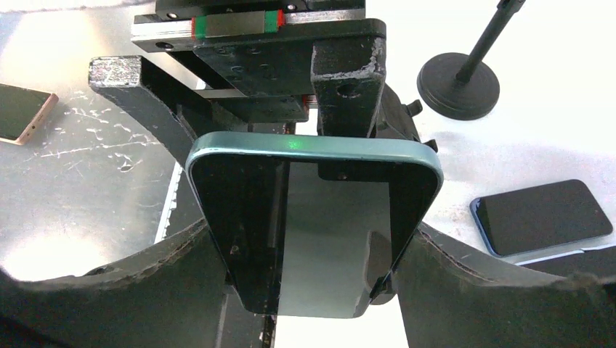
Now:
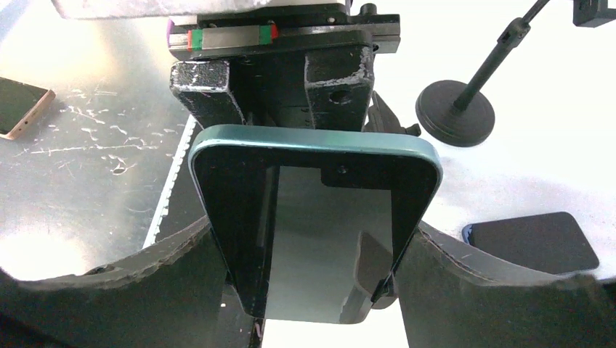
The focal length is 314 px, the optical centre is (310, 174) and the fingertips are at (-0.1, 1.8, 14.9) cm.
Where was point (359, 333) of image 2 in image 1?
[362, 327]
